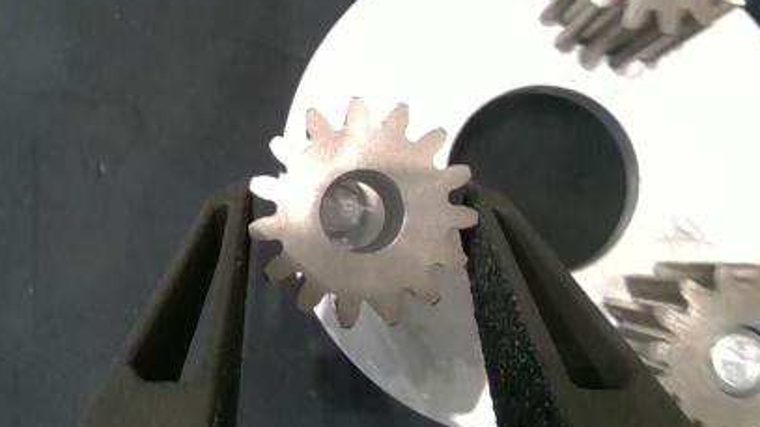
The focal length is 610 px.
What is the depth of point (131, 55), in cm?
17.9
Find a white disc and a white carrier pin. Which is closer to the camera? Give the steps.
White disc: pixel (725, 166), depth ≈ 16.0 cm
White carrier pin: pixel (740, 358), depth ≈ 13.2 cm
Compare the depths: 13.2 < 16.0
Answer: white carrier pin
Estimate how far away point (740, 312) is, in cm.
13.4
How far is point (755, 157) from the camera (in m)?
0.160
